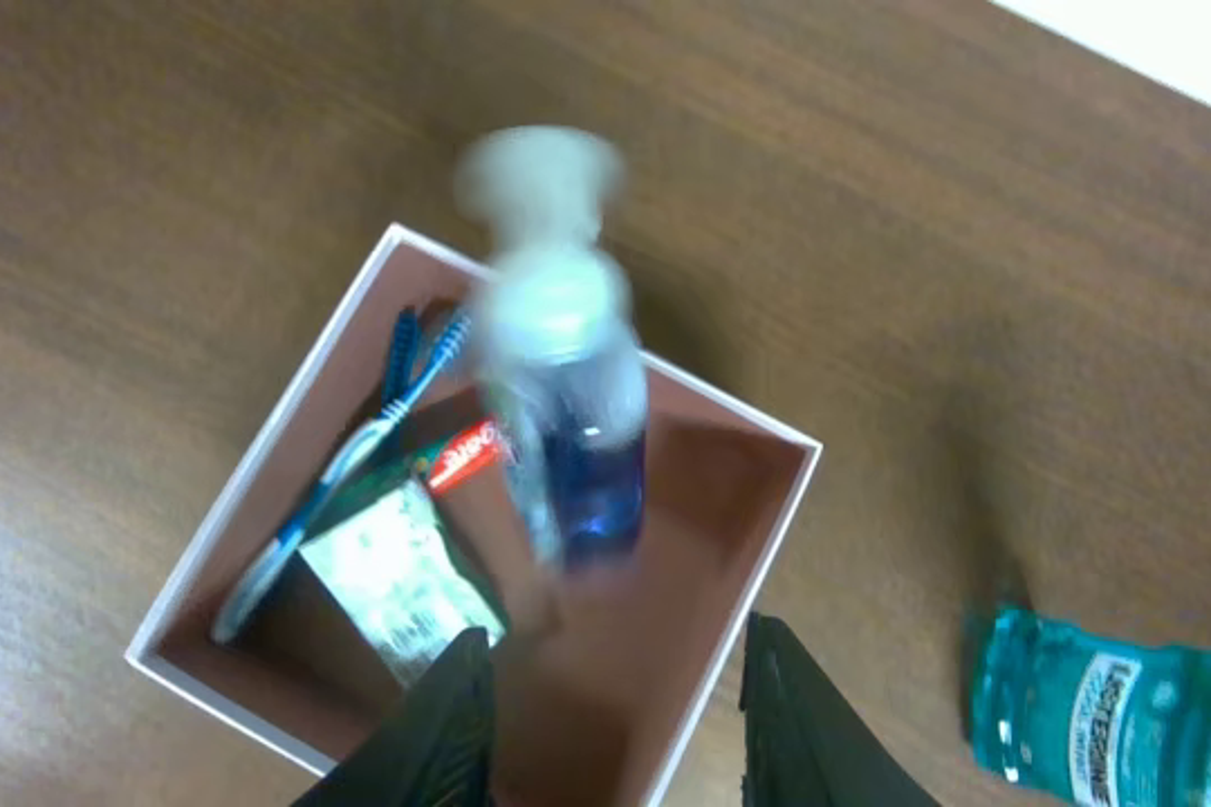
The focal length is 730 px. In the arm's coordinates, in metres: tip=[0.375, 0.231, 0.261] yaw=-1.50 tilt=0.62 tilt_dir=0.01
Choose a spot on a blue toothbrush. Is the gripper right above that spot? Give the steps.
Blue toothbrush: pixel (254, 583)
Going straight down, the gripper lands at: (567, 576)
Offset right in the image: about -0.138 m
Offset up in the image: about -0.003 m
Image right, in the arm's axes = (cos(yaw), sin(yaw)) = (cos(-1.50), sin(-1.50)) = (0.071, -0.997)
Image up, in the arm's axes = (-sin(yaw), cos(yaw)) = (0.997, 0.071)
Move = offset right * image right + offset up * image up = -0.138 * (0.071, -0.997) + (-0.003) * (0.997, 0.071) = (-0.013, 0.137) m
New position = tip + move = (0.375, 0.231) + (-0.013, 0.137) = (0.362, 0.368) m
Distance to move = sqrt((-0.013)^2 + 0.137^2) = 0.138 m
Lined up (within 0.02 m)? 0.138 >= 0.02, so no
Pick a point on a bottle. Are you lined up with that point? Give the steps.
Bottle: pixel (1117, 725)
Going straight down, the gripper lands at: (567, 576)
Offset right in the image: about 0.202 m
Offset up in the image: about -0.048 m
Image right, in the arm's axes = (cos(yaw), sin(yaw)) = (cos(-1.50), sin(-1.50)) = (0.071, -0.997)
Image up, in the arm's axes = (-sin(yaw), cos(yaw)) = (0.997, 0.071)
Move = offset right * image right + offset up * image up = 0.202 * (0.071, -0.997) + (-0.048) * (0.997, 0.071) = (-0.034, -0.205) m
New position = tip + move = (0.375, 0.231) + (-0.034, -0.205) = (0.341, 0.026) m
Distance to move = sqrt((-0.034)^2 + (-0.205)^2) = 0.208 m
Lined up (within 0.02 m)? 0.208 >= 0.02, so no
